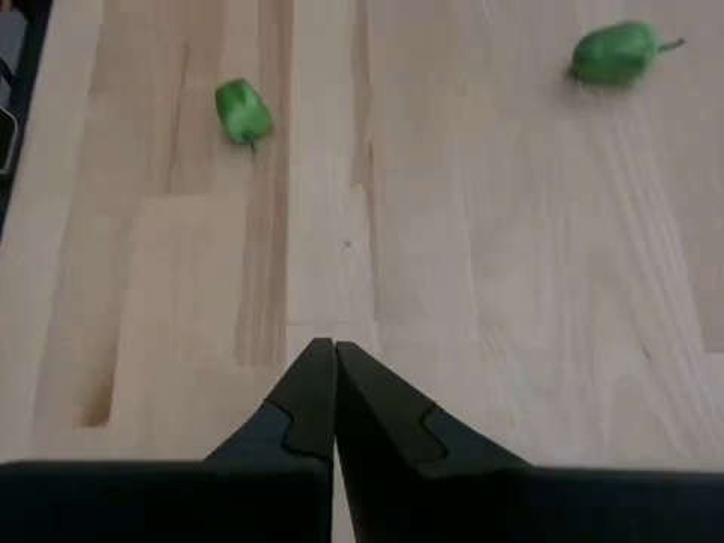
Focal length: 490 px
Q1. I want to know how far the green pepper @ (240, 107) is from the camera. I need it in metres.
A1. Around 0.271 m.

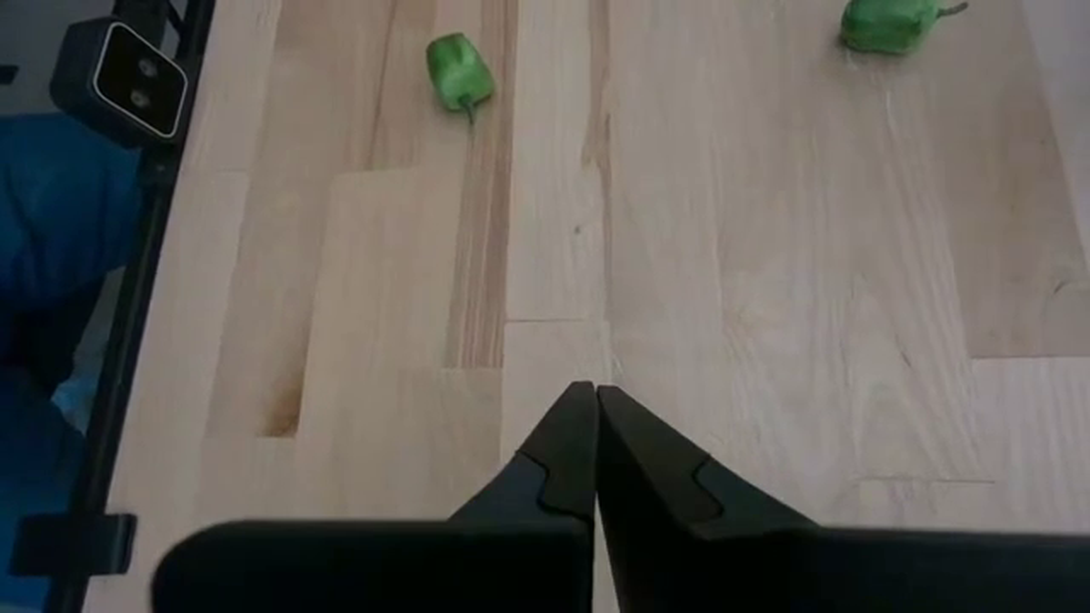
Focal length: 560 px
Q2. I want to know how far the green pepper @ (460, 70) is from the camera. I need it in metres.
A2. Around 0.259 m.

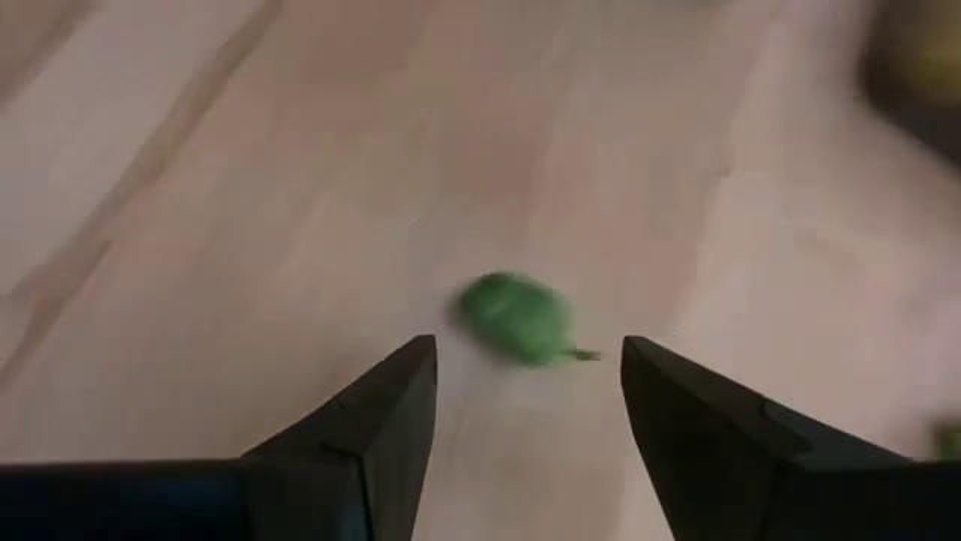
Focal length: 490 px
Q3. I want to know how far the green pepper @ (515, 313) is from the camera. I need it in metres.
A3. Around 0.151 m.

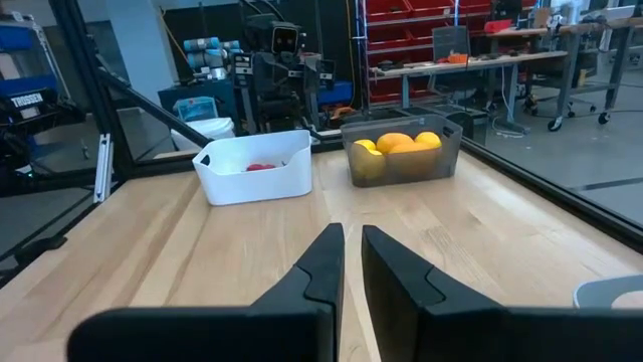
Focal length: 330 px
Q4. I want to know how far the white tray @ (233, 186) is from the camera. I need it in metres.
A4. Around 0.532 m.

